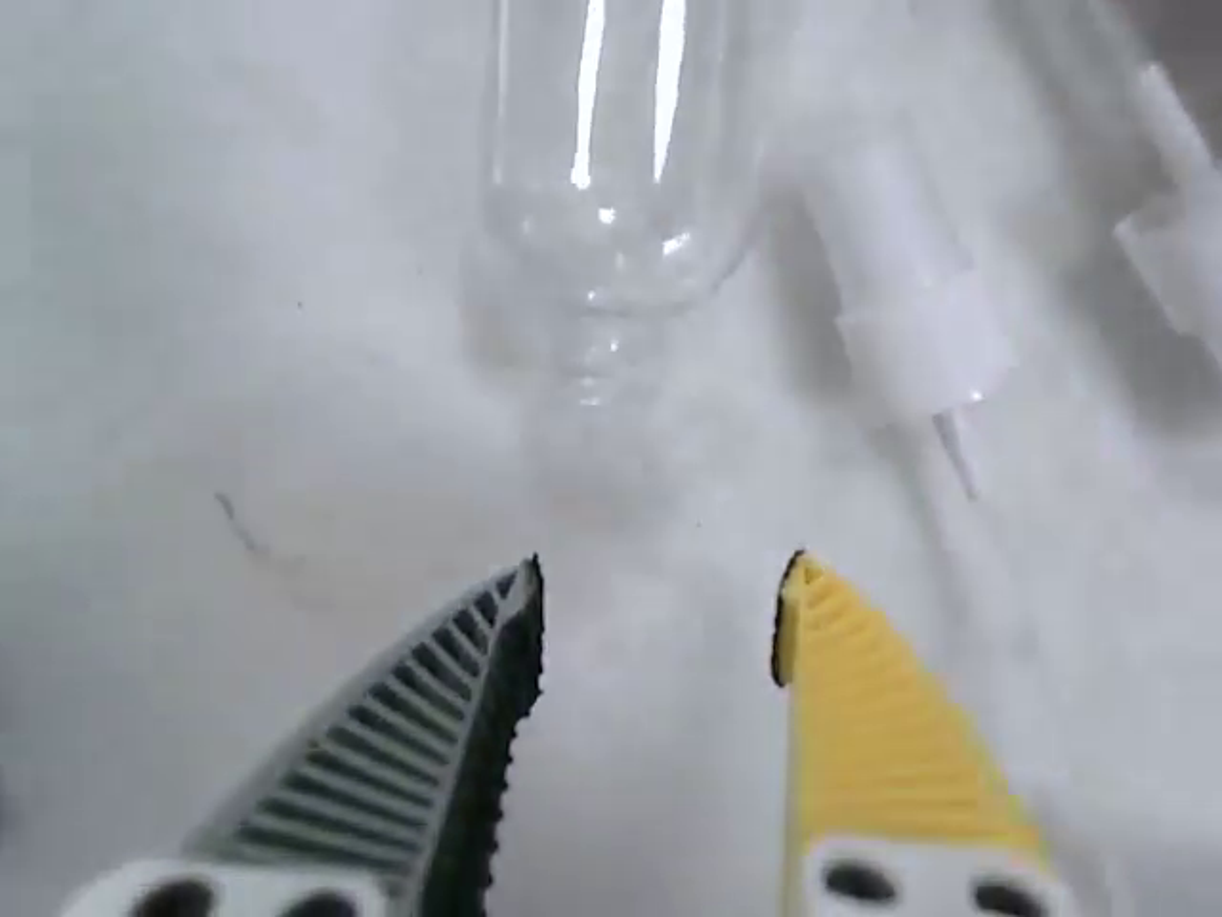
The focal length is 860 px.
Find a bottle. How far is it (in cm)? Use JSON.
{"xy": [621, 125], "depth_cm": 13.9}
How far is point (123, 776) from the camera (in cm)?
19.3
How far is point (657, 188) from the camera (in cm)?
14.1
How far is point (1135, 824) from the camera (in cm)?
16.1
